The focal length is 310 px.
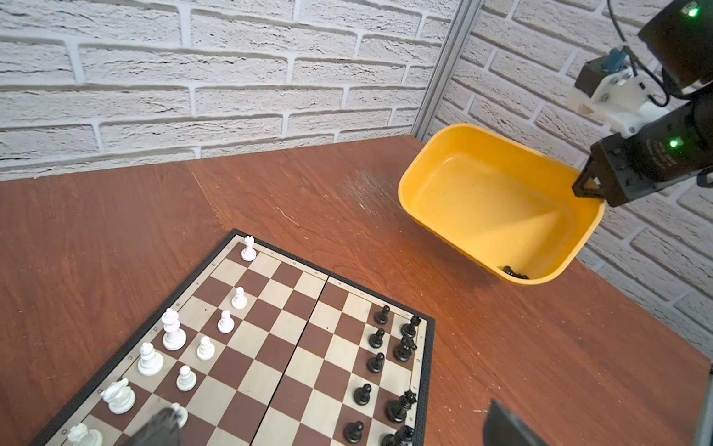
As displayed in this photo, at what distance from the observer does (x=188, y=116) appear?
1.627 feet

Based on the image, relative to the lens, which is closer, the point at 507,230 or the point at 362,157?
the point at 507,230

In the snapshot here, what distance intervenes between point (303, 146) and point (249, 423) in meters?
0.537

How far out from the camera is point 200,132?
1.719 feet

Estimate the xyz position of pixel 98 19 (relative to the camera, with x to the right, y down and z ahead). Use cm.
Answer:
(-31.6, -23.1, 36.9)

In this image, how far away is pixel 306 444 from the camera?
25.5 cm

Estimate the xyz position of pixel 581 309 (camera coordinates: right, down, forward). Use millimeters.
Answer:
(369, 136, 535)

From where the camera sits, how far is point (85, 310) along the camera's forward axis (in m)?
0.293

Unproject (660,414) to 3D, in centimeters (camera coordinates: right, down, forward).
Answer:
(39.8, 23.6, 42.3)

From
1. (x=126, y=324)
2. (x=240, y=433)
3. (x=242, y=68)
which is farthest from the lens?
(x=242, y=68)

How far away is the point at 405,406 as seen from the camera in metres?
0.280

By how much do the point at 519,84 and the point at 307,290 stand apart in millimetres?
641

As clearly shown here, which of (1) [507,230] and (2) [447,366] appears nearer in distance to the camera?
(2) [447,366]

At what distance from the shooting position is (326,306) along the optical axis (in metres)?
0.365

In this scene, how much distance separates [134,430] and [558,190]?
0.556 m

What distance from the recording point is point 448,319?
430 mm

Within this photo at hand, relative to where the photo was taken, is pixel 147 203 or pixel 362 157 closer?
pixel 147 203

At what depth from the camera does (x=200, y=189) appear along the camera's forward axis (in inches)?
18.85

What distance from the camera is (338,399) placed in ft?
0.952

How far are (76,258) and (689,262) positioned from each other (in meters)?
0.931

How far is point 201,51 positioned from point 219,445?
48.4 cm

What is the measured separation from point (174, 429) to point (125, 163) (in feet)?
1.697

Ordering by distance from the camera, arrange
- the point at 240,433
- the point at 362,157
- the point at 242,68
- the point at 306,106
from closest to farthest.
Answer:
1. the point at 240,433
2. the point at 242,68
3. the point at 306,106
4. the point at 362,157
